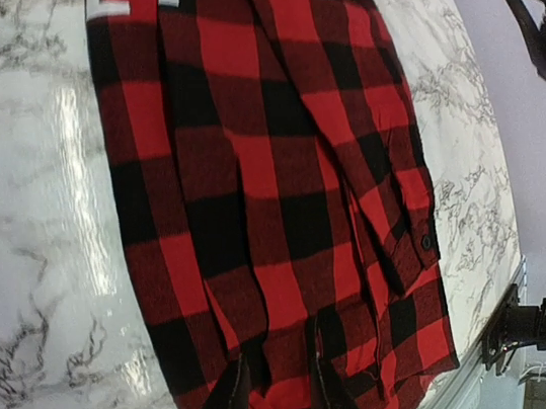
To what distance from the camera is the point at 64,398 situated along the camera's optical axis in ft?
0.40

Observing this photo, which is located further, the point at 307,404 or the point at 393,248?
the point at 393,248

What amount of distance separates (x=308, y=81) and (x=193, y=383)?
7.57 inches

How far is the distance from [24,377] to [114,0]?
7.56 inches

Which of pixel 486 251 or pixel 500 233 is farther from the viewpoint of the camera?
pixel 500 233

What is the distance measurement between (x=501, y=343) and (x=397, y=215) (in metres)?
0.38

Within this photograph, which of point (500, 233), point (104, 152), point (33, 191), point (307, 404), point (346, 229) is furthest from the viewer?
point (500, 233)

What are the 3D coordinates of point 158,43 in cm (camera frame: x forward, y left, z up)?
(15.9, 6.0, 8.5)

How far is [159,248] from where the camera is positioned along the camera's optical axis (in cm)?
15.4

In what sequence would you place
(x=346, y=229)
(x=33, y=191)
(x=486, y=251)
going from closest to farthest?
(x=33, y=191), (x=346, y=229), (x=486, y=251)

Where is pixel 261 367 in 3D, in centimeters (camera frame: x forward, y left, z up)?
(17.6, 0.6, -9.1)

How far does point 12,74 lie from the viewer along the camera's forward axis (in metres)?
0.12

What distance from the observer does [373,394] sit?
22.0 centimetres

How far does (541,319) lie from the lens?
38.6cm

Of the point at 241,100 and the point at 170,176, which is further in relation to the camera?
the point at 241,100

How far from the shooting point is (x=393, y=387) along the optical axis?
245 millimetres

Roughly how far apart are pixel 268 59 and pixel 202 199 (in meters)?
0.10

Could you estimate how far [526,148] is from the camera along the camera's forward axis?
1.772 feet

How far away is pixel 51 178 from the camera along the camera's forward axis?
133mm

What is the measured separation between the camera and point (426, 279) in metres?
0.29

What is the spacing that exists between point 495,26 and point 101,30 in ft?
2.34

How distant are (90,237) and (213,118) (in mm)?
84

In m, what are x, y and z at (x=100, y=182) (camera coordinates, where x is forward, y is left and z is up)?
(0.147, 0.081, 0.010)
